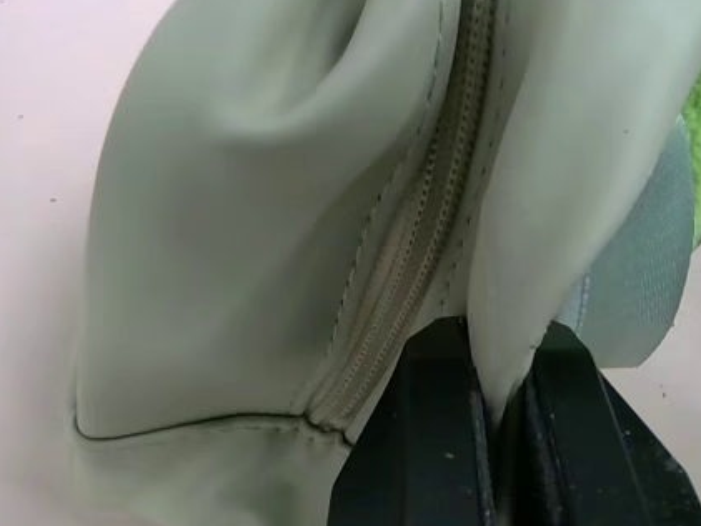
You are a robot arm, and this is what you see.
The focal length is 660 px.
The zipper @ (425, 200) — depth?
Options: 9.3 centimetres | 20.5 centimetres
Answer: 9.3 centimetres
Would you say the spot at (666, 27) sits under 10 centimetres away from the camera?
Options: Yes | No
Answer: Yes
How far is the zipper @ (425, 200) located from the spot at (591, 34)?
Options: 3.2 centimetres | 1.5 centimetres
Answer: 3.2 centimetres
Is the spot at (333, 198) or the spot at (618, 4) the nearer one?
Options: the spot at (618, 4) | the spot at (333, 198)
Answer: the spot at (618, 4)
